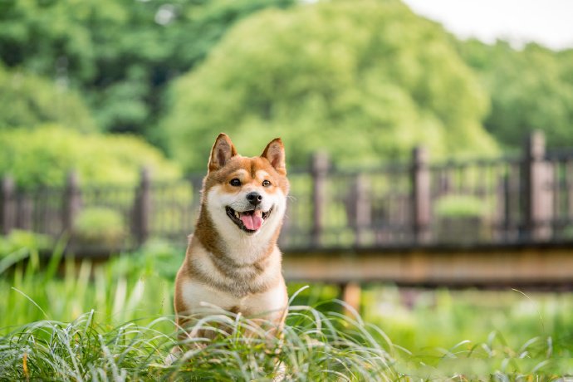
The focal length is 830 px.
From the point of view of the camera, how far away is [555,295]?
693 inches

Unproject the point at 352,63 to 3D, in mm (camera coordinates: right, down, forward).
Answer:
(2119, -4092, 26688)

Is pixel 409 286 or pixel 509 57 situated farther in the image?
pixel 509 57

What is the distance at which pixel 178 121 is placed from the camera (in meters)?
28.5

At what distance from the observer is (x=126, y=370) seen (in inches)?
102

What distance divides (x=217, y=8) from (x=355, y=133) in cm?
1111

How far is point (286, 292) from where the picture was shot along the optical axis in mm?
3143

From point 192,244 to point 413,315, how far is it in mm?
15175

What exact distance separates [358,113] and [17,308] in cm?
2095

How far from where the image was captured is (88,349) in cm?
267

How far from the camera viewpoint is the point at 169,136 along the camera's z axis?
2973cm

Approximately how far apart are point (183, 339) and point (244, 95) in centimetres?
2475

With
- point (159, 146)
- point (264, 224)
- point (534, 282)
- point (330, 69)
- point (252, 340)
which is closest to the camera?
point (252, 340)

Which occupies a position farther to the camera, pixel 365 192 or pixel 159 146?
pixel 159 146

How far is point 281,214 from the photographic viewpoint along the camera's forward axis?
3035 millimetres

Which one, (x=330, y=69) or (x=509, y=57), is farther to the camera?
(x=509, y=57)

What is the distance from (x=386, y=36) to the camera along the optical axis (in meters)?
27.5

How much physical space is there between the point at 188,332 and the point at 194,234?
0.39 metres

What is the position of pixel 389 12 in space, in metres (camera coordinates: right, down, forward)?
(3.49, -6.09, 28.28)

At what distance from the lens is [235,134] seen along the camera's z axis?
2684cm

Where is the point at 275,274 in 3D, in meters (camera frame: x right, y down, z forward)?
(-0.04, 0.30, 3.04)

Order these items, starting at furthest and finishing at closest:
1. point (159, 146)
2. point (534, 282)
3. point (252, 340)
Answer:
1. point (159, 146)
2. point (534, 282)
3. point (252, 340)

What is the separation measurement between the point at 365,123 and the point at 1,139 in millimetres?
10680
